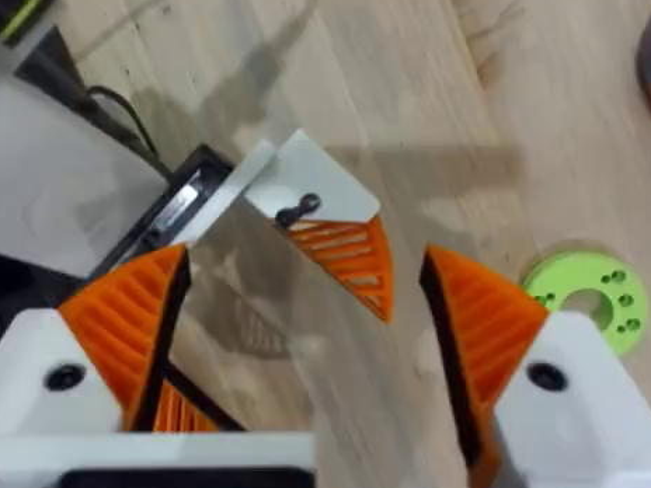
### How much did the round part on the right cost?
The photo can't tell me what it cost.

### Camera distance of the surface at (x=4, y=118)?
Approx. 5.4 inches

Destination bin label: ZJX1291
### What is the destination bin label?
The destination bin label is ZJX1291.

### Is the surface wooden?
Yes, it looks wooden.

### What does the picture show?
A gripper with orange ribbed fingers is held over a wooden surface, with another orange ribbed finger on a white mount and a round green part in view.

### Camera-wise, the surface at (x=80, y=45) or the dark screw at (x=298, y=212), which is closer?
The dark screw at (x=298, y=212)

